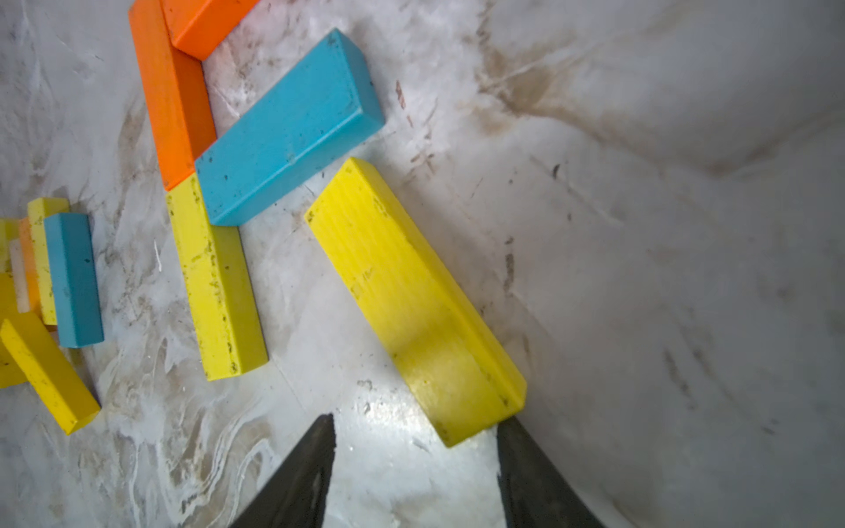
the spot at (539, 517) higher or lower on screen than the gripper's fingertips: lower
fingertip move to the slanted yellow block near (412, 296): 0.2 cm to the left, 3.8 cm up and 1.5 cm forward
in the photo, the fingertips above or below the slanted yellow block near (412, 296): below
